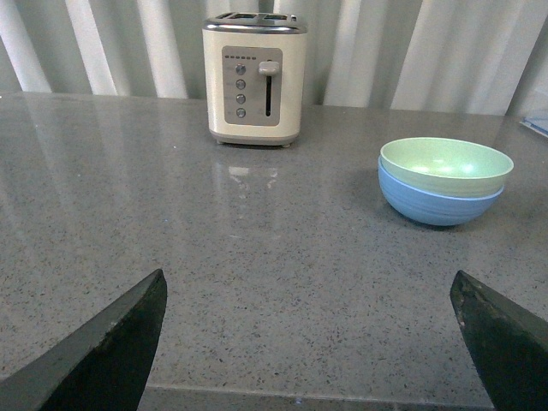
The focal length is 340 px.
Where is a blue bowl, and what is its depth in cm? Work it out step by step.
Location: (421, 205)
Opposite edges: (380, 185), (485, 210)
Span in pixels = √((485 - 380)² + (210 - 185)²) = 108 px
True span ≈ 11.0 cm
Depth = focal length · true span / span in pixels = 340 · 11.0 / 108 = 34.6 cm
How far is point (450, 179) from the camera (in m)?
0.325
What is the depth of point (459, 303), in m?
0.097
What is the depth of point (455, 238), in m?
0.368
